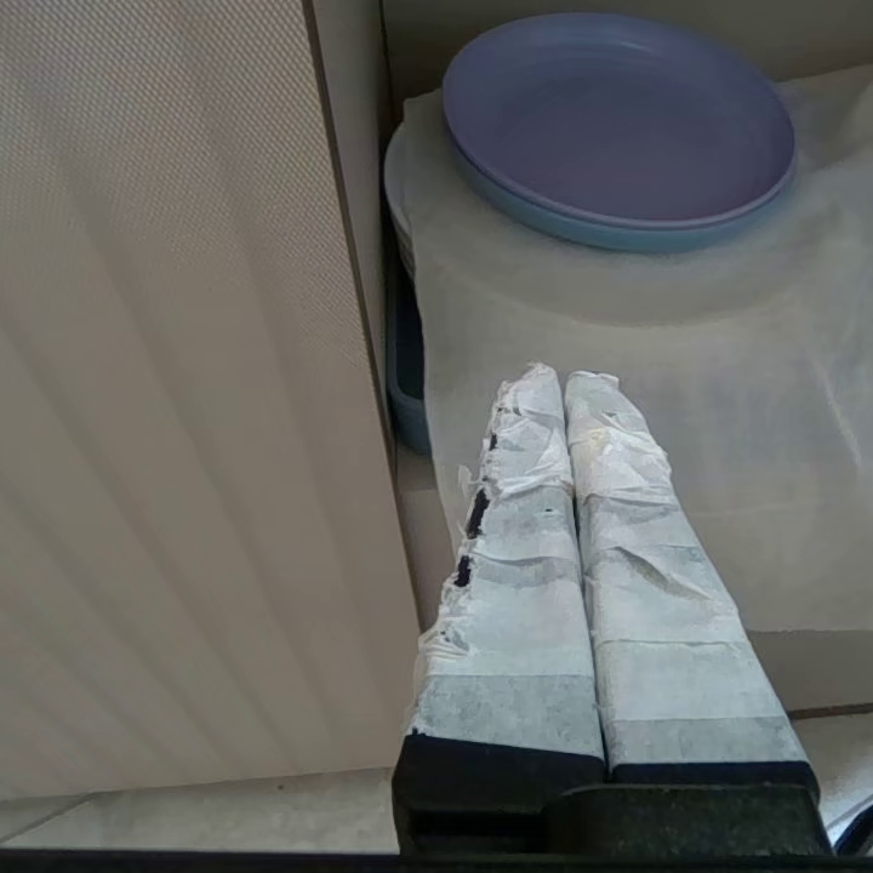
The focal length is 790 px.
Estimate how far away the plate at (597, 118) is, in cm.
43.3
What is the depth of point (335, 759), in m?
0.635
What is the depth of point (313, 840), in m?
0.700
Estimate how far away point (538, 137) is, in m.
0.434
